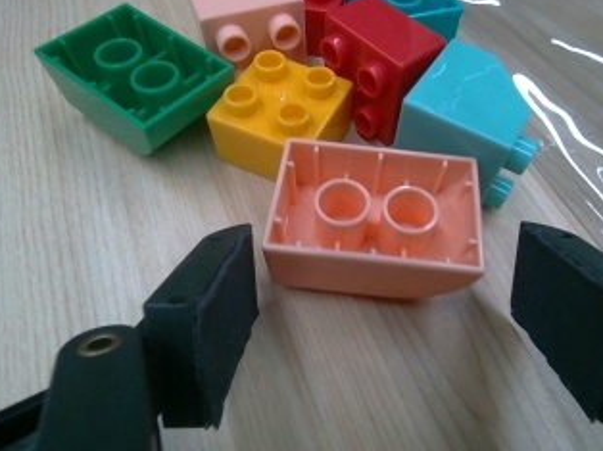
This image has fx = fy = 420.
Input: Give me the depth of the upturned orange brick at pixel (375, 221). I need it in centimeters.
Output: It's about 9.7 cm away.
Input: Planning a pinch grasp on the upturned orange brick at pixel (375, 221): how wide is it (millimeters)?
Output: Around 43 mm, I'd say.
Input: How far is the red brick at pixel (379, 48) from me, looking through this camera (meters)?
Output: Close to 0.113 m.
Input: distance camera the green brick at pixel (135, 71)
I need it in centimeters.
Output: 11.6 cm, roughly.
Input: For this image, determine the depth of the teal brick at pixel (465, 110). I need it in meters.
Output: About 0.103 m.
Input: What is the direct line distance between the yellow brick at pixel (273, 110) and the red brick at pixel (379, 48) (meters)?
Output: About 0.033 m, straight-line.
